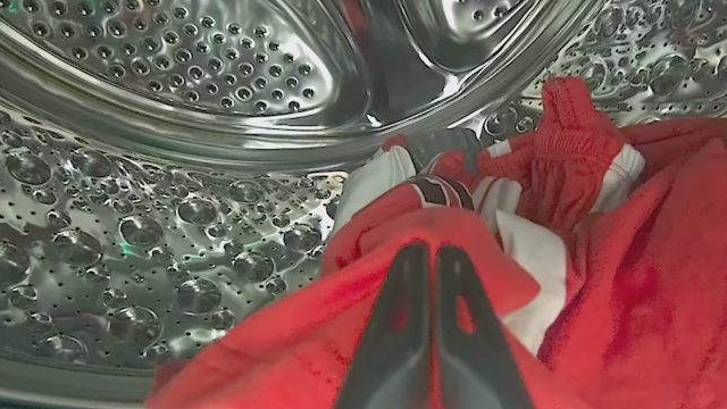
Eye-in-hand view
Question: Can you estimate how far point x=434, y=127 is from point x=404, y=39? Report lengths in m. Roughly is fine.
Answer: It's about 0.07 meters.

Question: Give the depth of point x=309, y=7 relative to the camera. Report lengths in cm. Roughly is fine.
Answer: The camera is 36 centimeters from point x=309, y=7.

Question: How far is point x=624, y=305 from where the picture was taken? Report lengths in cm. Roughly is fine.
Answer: Somewhere near 15 centimeters.

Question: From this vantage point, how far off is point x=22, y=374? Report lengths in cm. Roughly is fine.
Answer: Close to 19 centimeters.

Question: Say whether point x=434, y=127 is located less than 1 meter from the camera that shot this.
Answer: yes

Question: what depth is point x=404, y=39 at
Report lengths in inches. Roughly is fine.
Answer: About 15 inches.

